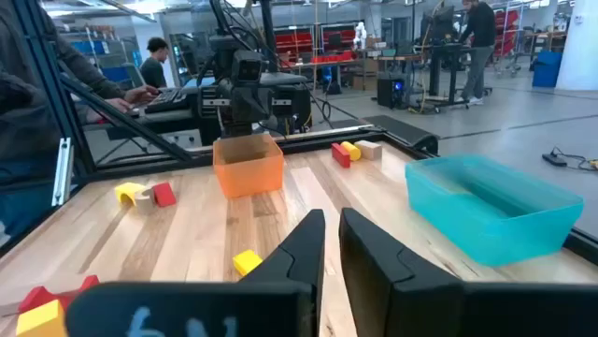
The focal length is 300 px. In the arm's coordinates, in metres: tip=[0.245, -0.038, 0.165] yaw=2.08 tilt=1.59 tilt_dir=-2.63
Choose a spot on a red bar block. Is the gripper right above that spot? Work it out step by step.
Red bar block: at (40, 296)
Going straight down, the gripper lands: below the image
Offset right in the image: about -0.304 m
Offset up in the image: about 0.156 m
Image right, in the arm's axes = (cos(yaw), sin(yaw)) = (cos(2.08), sin(2.08)) = (-0.487, 0.873)
Image up, in the arm's axes = (-sin(yaw), cos(yaw)) = (-0.873, -0.487)
Move = offset right * image right + offset up * image up = -0.304 * (-0.487, 0.873) + 0.156 * (-0.873, -0.487) = (0.012, -0.341) m
Goal = tip + move = (0.245, -0.038) + (0.012, -0.341) = (0.257, -0.379) m
Distance to move = sqrt(0.012^2 + (-0.341)^2) = 0.341 m
Lined up (within 0.02 m)? 0.341 >= 0.02, so no
